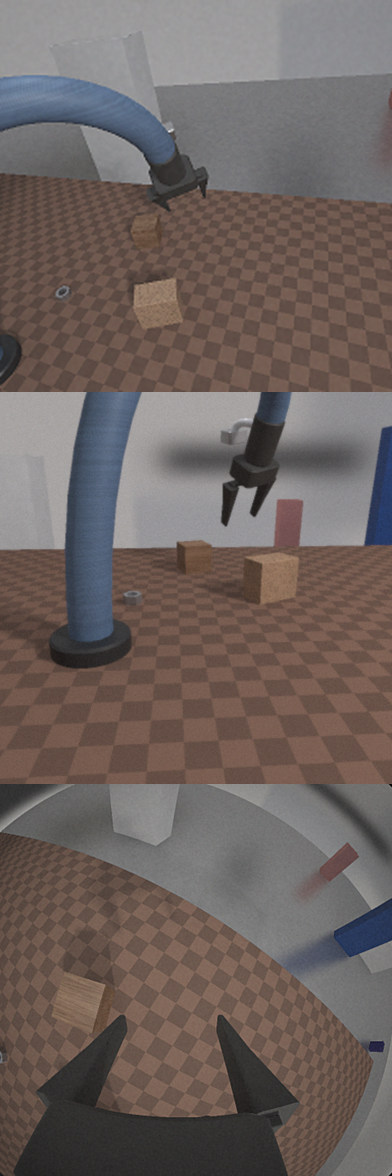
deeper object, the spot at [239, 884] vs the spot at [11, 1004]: the spot at [239, 884]
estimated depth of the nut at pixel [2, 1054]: 0.14 m
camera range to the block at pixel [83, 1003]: 0.16 m
